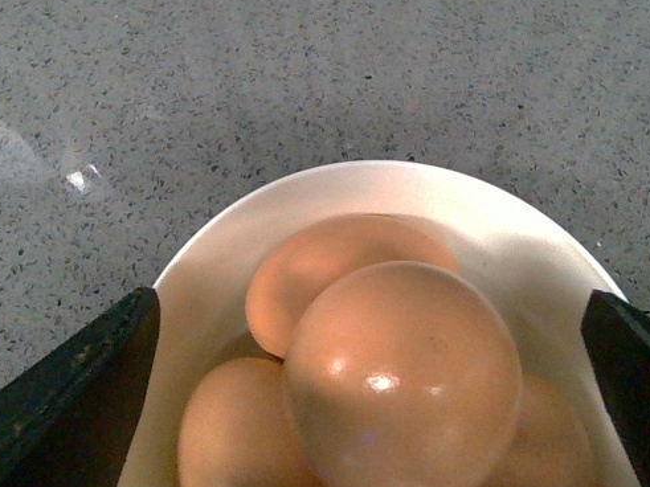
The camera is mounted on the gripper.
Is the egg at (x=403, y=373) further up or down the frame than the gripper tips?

In the frame, the egg at (x=403, y=373) appears further down.

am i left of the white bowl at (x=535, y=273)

Yes

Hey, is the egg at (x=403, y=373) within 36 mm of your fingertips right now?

Yes

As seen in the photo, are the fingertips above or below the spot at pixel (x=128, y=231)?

The fingertips appear below the spot at pixel (x=128, y=231) in the photo.

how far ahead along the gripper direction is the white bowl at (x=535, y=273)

0.027 m along the approach axis.

